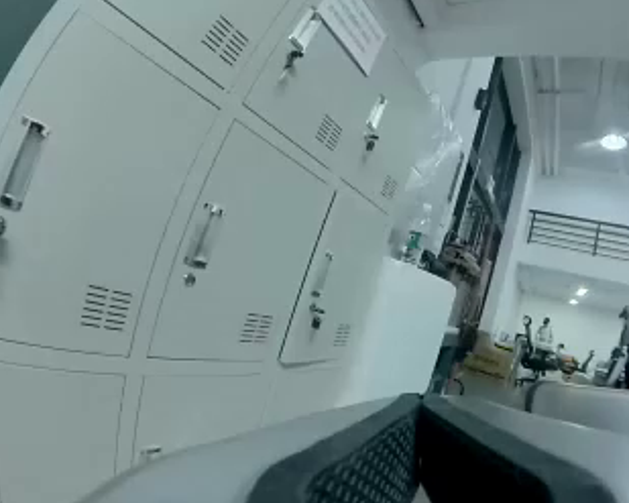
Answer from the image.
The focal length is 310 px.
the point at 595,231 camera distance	390.1 cm
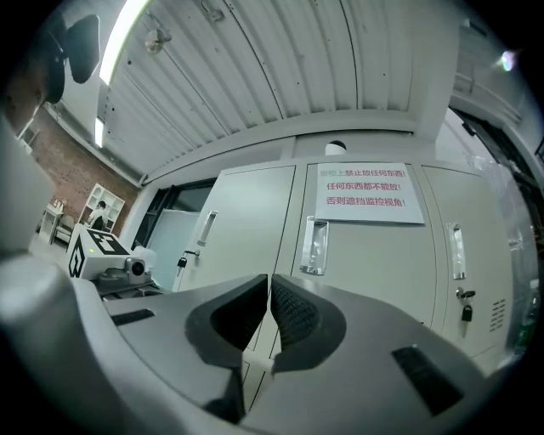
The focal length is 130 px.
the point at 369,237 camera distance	18.6 cm
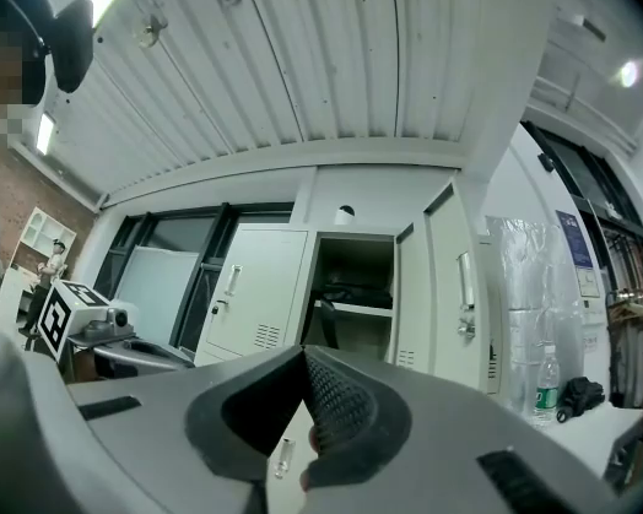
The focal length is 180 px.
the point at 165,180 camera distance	177.3 cm
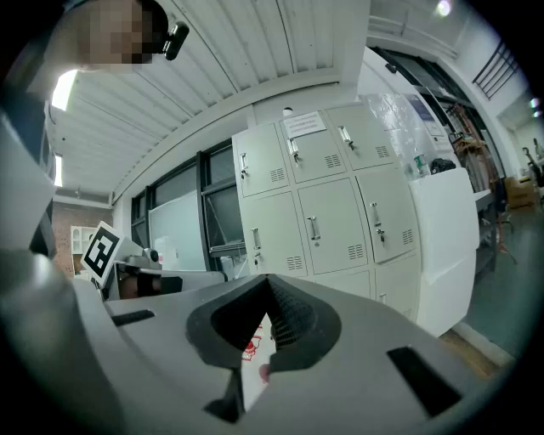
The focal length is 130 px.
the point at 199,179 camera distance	167.5 cm
